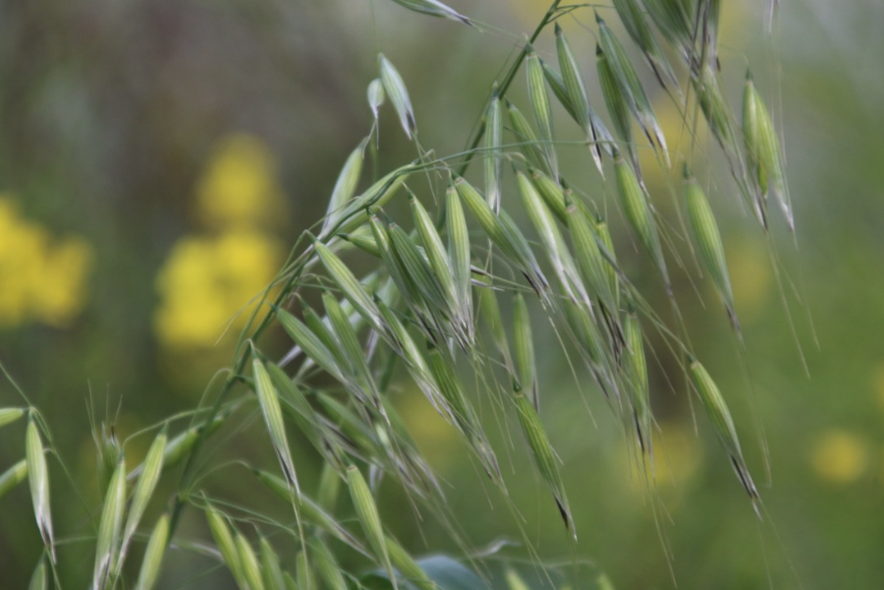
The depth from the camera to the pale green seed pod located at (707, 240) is 17 centimeters.
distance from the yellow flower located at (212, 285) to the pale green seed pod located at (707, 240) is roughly 16 centimeters
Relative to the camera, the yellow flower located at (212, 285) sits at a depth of 31 centimeters.
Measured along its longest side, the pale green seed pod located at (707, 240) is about 2 centimeters.
